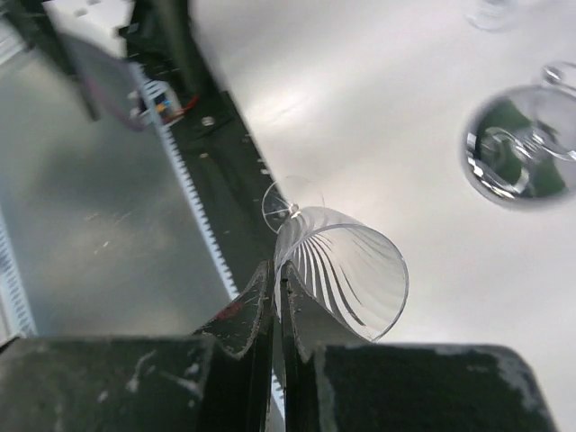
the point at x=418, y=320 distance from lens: 43.6 cm.
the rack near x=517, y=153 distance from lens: 41.2 cm.
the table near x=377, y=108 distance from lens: 47.6 cm.
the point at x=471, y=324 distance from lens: 42.1 cm.
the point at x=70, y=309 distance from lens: 56.1 cm.
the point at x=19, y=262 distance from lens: 59.6 cm.
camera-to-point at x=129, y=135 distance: 57.0 cm.
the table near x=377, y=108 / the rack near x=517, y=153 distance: 17.9 cm.
